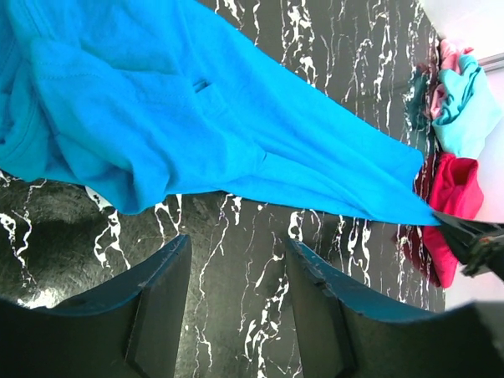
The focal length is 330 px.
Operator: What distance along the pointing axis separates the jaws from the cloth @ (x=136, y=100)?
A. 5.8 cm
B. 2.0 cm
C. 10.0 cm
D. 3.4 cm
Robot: C.
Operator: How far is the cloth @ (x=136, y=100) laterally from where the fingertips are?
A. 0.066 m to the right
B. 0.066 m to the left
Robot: B.
